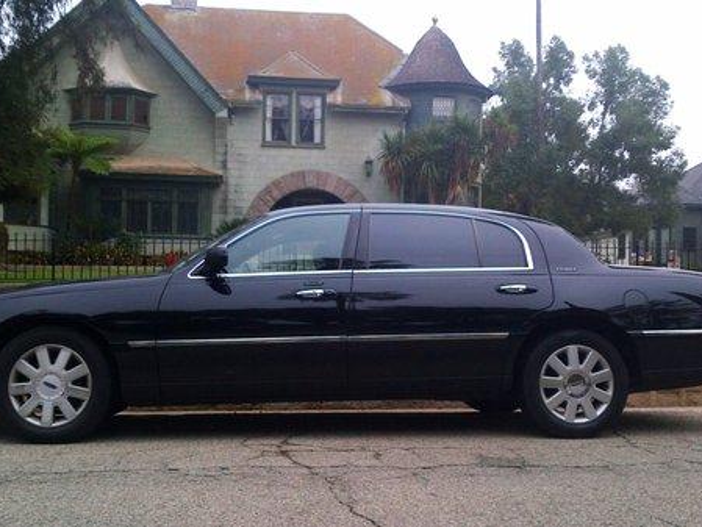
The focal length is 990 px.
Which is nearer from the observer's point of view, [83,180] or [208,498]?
[208,498]

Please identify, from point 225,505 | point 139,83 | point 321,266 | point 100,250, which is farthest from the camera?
point 139,83

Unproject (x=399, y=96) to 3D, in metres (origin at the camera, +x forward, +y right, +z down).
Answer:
(28.58, 1.40, -4.84)

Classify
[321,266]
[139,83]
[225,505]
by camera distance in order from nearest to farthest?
1. [225,505]
2. [321,266]
3. [139,83]

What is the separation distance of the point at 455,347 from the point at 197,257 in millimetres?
1830

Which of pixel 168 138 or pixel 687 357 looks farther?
pixel 168 138

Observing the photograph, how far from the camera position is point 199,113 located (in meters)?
27.4

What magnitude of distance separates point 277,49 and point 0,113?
506 inches

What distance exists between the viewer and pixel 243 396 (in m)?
6.49

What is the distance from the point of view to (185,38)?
2977 centimetres

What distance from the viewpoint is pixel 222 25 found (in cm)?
3050

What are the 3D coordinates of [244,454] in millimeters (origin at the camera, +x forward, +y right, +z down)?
(6245, -674, 1210)

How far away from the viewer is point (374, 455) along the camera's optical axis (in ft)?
20.4

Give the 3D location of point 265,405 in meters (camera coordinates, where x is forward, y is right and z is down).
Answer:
(8.13, -0.71, 1.17)

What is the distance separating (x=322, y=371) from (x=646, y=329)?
226 centimetres

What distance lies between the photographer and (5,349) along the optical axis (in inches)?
249

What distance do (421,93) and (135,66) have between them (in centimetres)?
804

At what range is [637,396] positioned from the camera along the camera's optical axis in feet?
27.9

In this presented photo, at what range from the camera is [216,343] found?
20.9ft

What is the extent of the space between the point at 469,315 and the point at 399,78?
73.8ft

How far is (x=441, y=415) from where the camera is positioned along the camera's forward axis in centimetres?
795

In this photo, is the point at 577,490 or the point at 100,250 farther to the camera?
the point at 100,250

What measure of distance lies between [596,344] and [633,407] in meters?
2.00
